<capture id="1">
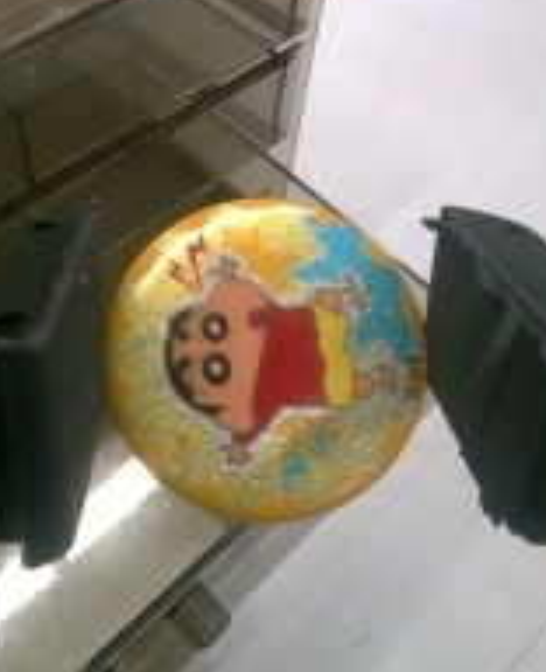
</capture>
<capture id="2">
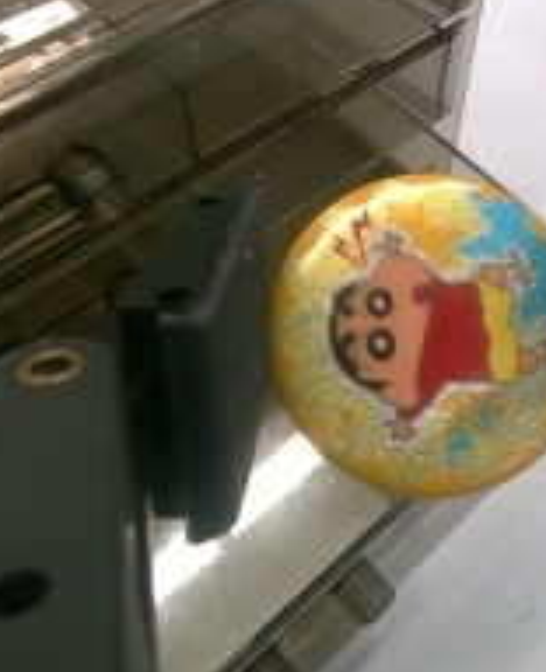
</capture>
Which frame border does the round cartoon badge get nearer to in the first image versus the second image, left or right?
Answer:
left
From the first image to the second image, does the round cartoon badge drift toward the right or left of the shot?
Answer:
right
